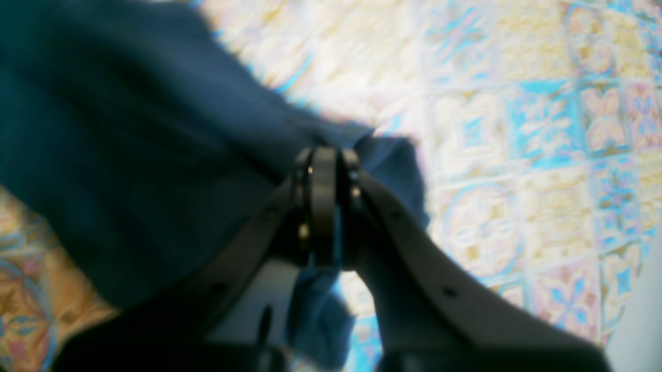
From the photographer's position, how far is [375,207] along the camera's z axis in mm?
85

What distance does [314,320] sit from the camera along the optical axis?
0.185 meters

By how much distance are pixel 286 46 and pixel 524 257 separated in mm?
276

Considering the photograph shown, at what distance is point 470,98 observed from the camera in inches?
9.99

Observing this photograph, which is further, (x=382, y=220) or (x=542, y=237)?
(x=542, y=237)

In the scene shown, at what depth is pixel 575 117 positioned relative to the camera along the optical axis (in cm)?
29.0

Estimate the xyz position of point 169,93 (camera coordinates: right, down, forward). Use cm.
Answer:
(-9.4, -5.4, 16.4)

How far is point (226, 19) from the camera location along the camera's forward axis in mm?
198

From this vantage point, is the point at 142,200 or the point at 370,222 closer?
the point at 370,222

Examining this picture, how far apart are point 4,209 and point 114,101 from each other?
0.280 ft

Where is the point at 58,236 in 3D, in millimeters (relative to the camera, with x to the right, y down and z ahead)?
(-151, 28, 155)

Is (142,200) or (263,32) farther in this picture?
(263,32)

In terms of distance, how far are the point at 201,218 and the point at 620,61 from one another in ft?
1.513

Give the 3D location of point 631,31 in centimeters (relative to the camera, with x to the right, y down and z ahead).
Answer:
(35.4, -18.2, 32.5)

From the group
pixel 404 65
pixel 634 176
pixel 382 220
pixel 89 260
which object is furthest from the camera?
pixel 634 176

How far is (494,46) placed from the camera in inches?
10.39

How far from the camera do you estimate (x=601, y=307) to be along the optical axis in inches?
11.34

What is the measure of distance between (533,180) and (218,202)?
0.280 meters

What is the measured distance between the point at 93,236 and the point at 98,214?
0.012 m

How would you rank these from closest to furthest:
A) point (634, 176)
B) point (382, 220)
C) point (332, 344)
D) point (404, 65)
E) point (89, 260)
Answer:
point (382, 220) < point (89, 260) < point (332, 344) < point (404, 65) < point (634, 176)

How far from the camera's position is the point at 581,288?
0.921 feet

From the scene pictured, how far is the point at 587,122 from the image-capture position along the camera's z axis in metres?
0.296

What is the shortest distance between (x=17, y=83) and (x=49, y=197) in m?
0.063
